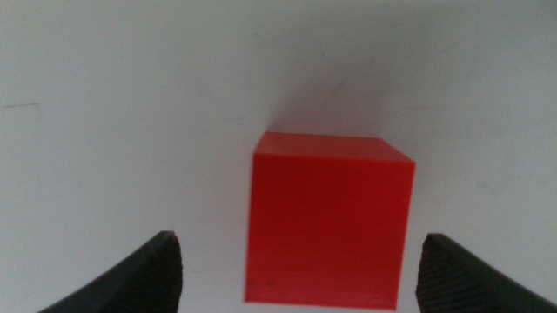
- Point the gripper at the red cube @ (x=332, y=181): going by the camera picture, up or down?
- Up
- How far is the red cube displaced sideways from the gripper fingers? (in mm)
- Right: 10 millimeters
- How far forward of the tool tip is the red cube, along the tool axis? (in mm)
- 15 millimeters
